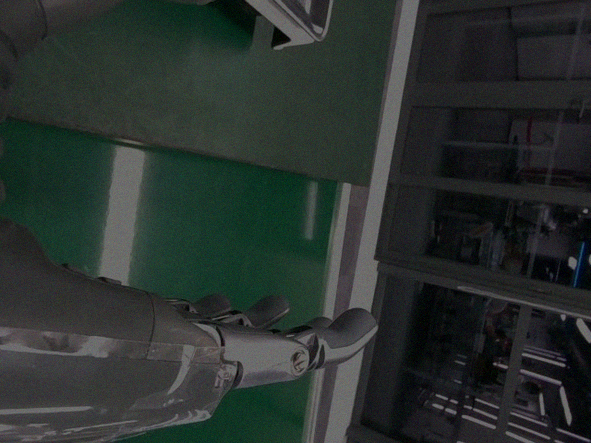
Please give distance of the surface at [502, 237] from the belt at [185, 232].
2.48m
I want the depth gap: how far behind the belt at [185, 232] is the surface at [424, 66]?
2.22m
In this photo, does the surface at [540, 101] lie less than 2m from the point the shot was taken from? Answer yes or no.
no
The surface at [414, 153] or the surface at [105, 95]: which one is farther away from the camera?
the surface at [414, 153]
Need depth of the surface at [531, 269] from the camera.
2.40m
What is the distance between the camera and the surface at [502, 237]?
2.49m
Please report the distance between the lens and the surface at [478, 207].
2.55m
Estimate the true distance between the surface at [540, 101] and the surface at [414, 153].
0.74m
